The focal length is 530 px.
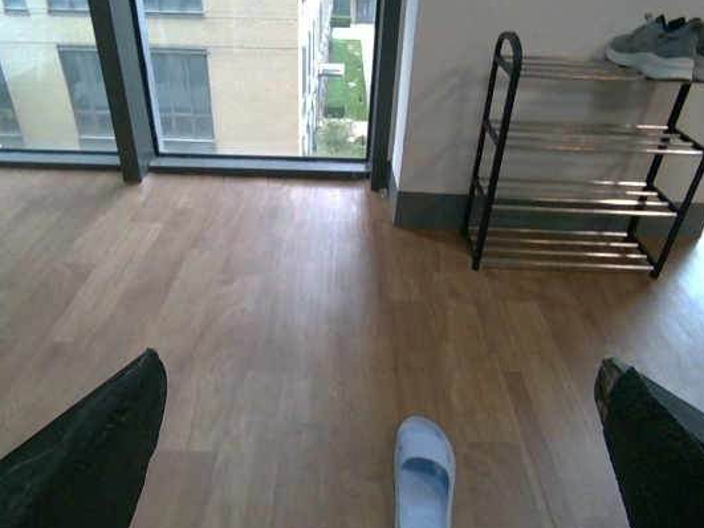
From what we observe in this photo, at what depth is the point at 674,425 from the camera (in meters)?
0.082

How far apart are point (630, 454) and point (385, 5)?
4.746 ft

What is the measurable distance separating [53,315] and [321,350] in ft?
1.850

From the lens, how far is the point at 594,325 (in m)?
1.099

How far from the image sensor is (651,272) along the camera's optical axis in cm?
127.2

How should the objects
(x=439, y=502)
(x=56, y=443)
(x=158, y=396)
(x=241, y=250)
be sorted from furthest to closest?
(x=241, y=250)
(x=439, y=502)
(x=158, y=396)
(x=56, y=443)

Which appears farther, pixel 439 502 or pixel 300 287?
pixel 300 287

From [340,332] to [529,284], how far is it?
0.465 m

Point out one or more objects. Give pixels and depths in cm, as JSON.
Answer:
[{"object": "sneakers", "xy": [680, 45], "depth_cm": 96.6}]

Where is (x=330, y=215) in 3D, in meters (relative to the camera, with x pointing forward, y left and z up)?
(1.475, 0.061, 0.135)

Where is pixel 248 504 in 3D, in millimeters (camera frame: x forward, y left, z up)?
(732, 145, -335)

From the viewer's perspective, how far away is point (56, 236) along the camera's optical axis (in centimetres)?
132.7

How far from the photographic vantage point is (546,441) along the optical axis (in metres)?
0.846

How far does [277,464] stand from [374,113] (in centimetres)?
108.6

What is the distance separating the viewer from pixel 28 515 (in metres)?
0.061

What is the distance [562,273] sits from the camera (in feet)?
4.139

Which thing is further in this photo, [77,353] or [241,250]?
[241,250]

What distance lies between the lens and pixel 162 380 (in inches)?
3.95
